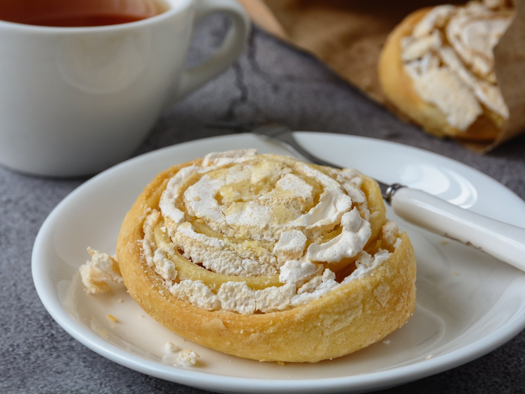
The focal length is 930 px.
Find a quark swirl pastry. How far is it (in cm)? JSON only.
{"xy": [268, 256], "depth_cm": 30.0}
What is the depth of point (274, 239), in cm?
30.4
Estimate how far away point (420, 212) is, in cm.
34.1
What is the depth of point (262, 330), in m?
0.286
